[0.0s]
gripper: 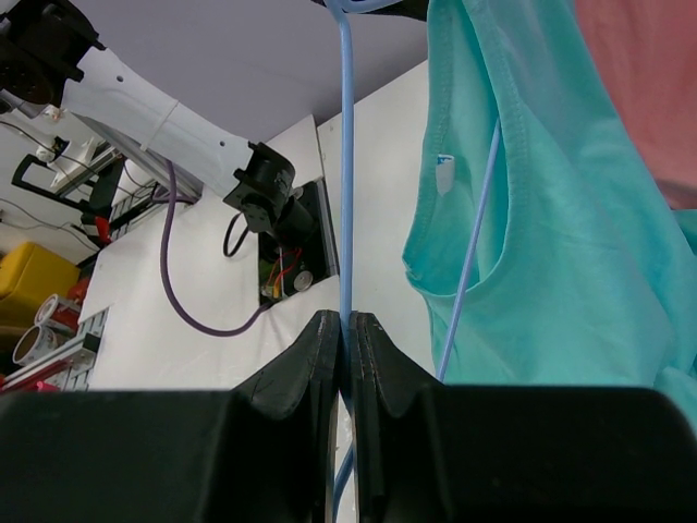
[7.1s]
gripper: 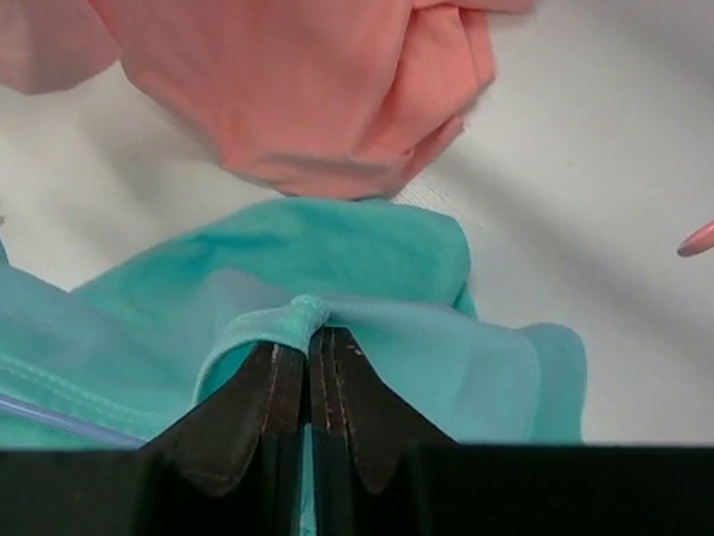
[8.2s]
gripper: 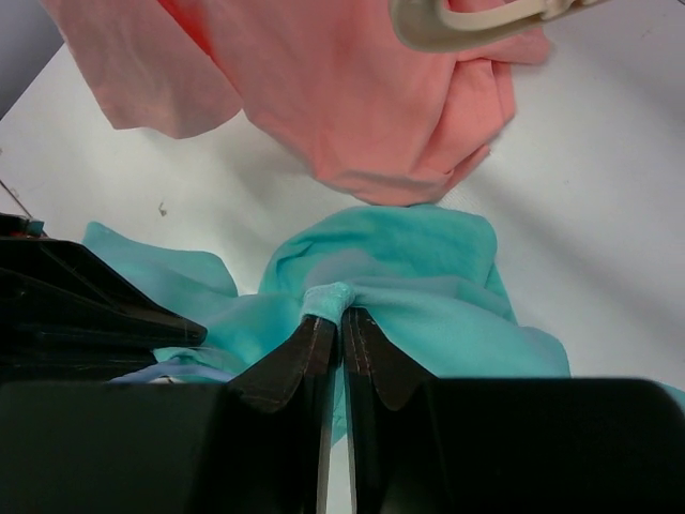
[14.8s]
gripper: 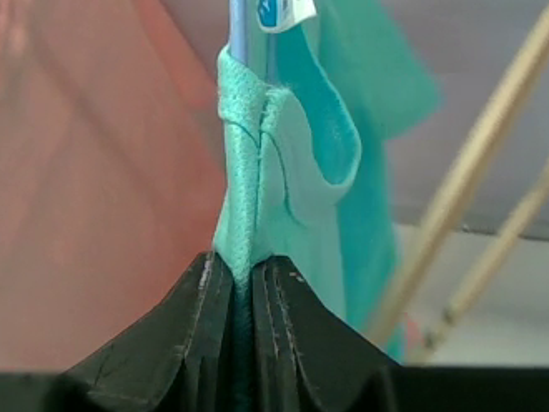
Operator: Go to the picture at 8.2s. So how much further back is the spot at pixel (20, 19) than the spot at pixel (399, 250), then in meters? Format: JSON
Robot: {"value_m": 0.100}
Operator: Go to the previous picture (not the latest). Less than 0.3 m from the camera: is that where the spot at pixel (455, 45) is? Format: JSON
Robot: {"value": true}
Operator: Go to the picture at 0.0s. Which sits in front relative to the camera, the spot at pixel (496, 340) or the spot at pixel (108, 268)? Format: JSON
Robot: {"value": "spot at pixel (496, 340)"}
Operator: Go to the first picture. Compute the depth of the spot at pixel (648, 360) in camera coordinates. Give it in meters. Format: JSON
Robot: {"value_m": 0.256}
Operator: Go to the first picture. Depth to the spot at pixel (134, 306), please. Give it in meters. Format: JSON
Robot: {"value_m": 0.781}
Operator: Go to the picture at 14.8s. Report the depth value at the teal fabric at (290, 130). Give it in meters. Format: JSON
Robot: {"value_m": 0.145}
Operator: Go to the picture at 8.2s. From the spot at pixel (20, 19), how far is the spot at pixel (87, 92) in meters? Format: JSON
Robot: {"value_m": 0.122}
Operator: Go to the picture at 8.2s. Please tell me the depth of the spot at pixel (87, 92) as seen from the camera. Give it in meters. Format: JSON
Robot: {"value_m": 0.567}
